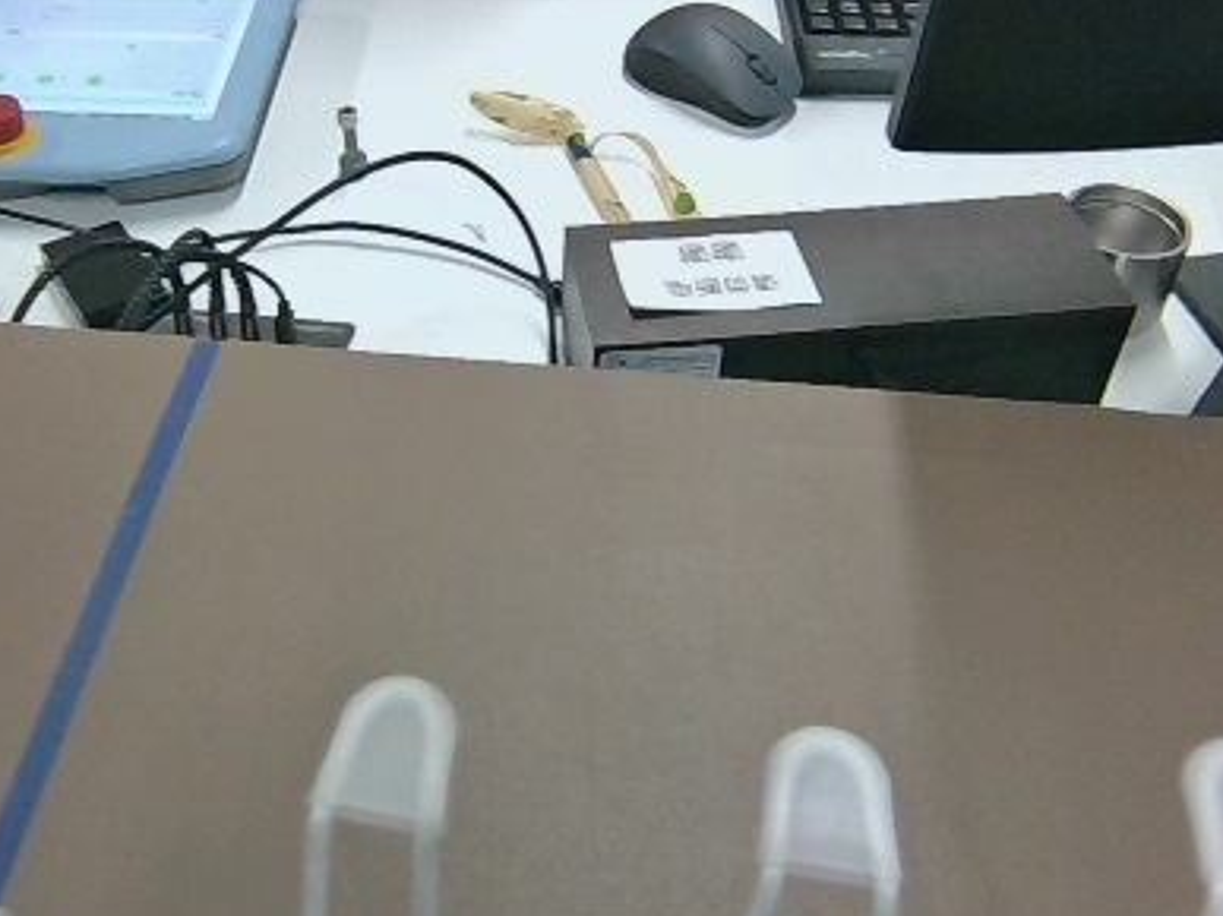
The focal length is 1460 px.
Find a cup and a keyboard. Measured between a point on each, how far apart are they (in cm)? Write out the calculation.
Cup: at (1139, 229), depth ≈ 68.0 cm
Keyboard: at (848, 7), depth ≈ 87.8 cm
Difference across the image ≈ 17.1 cm
Depth difference = 87.8 − 68.0 = 19.8 cm
Straight-line distance = √(difference across the image² + depth difference²) = √(17.1² + 19.8²) = 26.2 cm
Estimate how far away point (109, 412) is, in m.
0.51
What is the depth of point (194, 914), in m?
0.37
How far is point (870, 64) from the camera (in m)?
0.83
